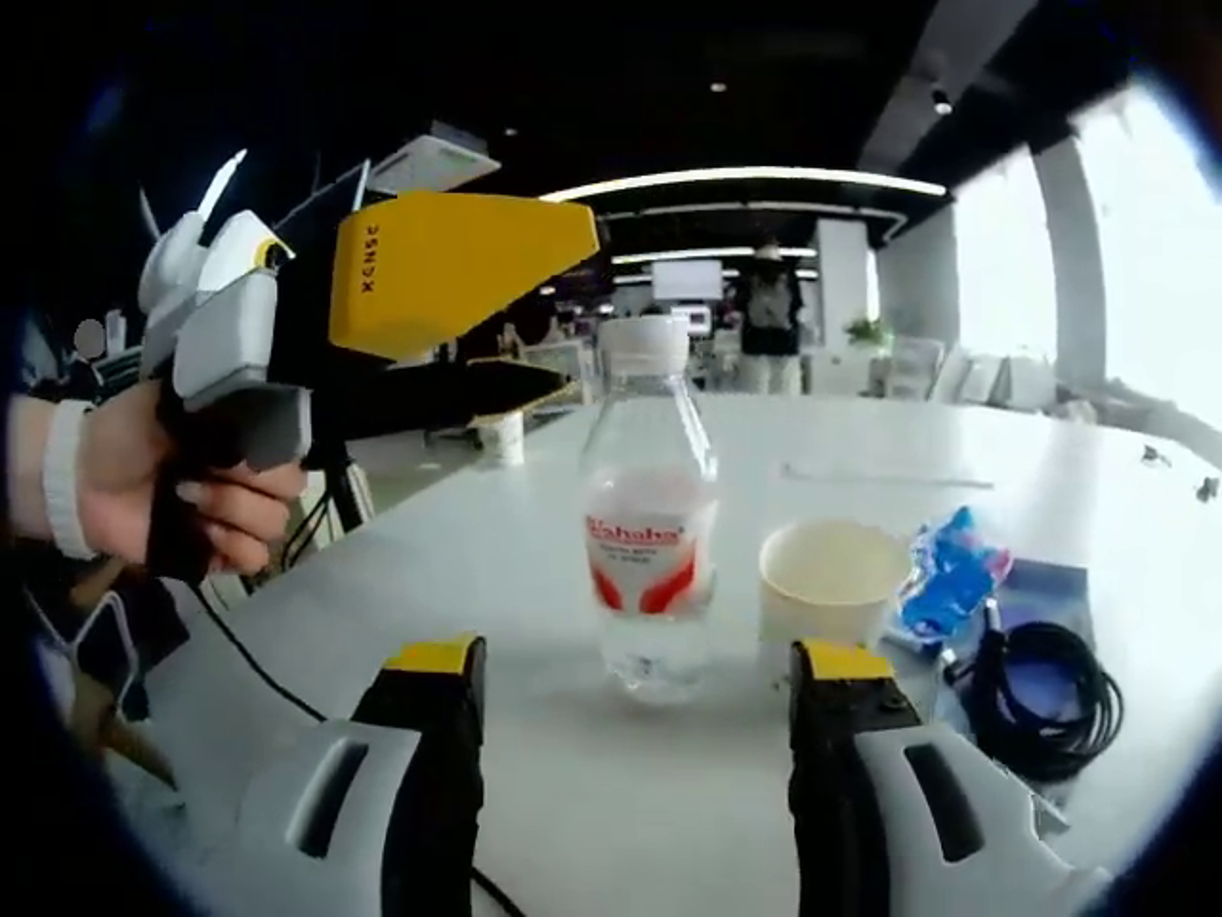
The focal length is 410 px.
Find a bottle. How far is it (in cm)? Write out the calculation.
Position in the image: (652, 526)
Endpoints: (581, 509), (716, 509)
Span in the image = 716 - 581 = 135 px
Actual span ≈ 5.0 cm
Distance = focal length × actual span / span in the image = 410 × 5.0 / 135 = 15.2 cm
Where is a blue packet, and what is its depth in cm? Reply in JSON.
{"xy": [948, 570], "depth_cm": 20.5}
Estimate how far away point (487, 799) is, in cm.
12.1
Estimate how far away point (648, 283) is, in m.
3.430
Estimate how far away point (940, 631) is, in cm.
16.7
